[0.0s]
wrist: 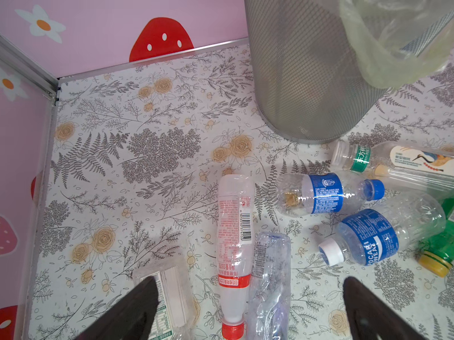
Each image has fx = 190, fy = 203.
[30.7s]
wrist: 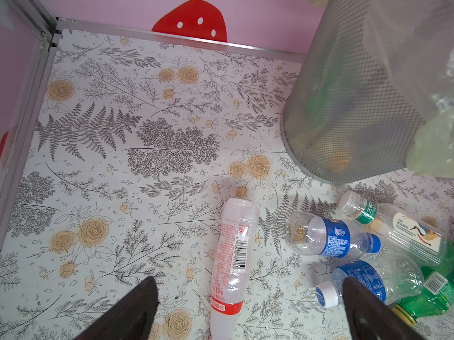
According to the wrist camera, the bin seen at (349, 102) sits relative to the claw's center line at 65 mm up.
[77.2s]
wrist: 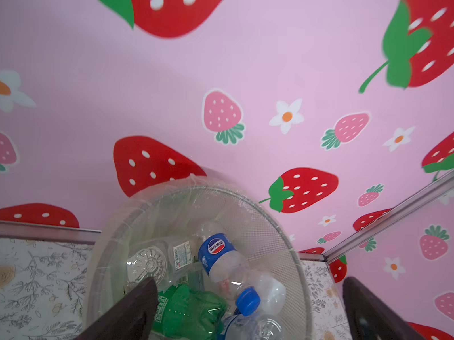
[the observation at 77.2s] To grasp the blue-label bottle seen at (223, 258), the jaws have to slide left.
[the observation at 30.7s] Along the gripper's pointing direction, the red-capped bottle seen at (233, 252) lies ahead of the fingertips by 130 mm.
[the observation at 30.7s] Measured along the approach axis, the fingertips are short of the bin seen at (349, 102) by 150 mm.
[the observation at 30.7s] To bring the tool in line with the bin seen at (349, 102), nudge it right.
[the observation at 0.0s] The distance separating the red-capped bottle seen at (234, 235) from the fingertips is 169 mm.
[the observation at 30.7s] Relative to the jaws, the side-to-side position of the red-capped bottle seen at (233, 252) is 23 mm left.
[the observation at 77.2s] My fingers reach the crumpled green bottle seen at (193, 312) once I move 74 mm left, 171 mm down and 90 mm forward.
